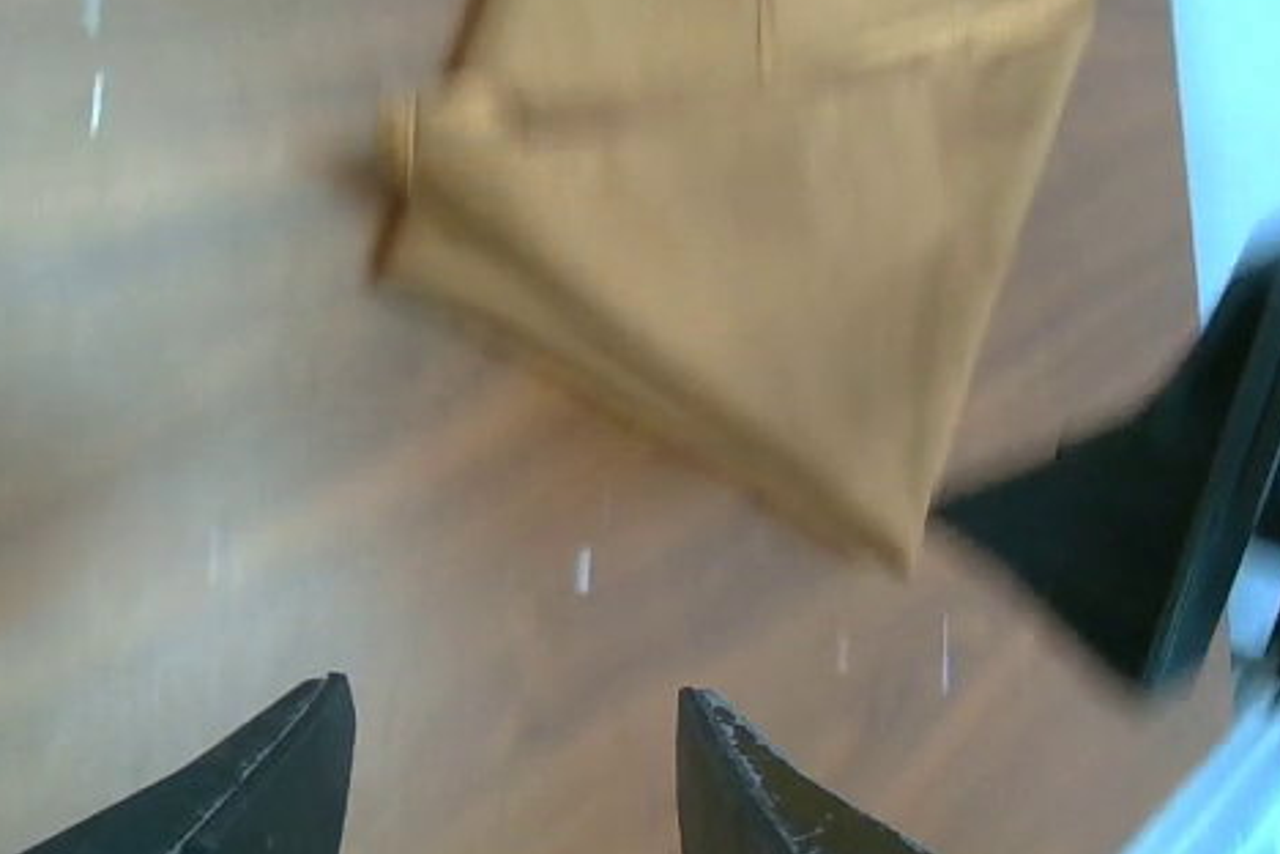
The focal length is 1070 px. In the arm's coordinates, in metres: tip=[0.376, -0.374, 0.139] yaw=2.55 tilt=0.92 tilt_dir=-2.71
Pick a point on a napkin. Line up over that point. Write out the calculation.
Napkin: pixel (769, 171)
Spot straight below the gripper: (232, 597)
Error right in the image ≈ 0.168 m
Error up in the image ≈ 0.119 m
Image right, in the arm's axes = (cos(yaw), sin(yaw)) = (cos(2.55), sin(2.55)) = (-0.830, 0.558)
Image up, in the arm's axes = (-sin(yaw), cos(yaw)) = (-0.558, -0.830)
Move = error right * image right + error up * image up = 0.168 * (-0.830, 0.558) + 0.119 * (-0.558, -0.830) = (-0.206, -0.005) m
Goal = tip + move = (0.376, -0.374) + (-0.206, -0.005) = (0.170, -0.379) m
Length of the move = sqrt((-0.206)^2 + (-0.005)^2) = 0.206 m
Already lined up (within 0.02 m)? 0.206 >= 0.02, so no
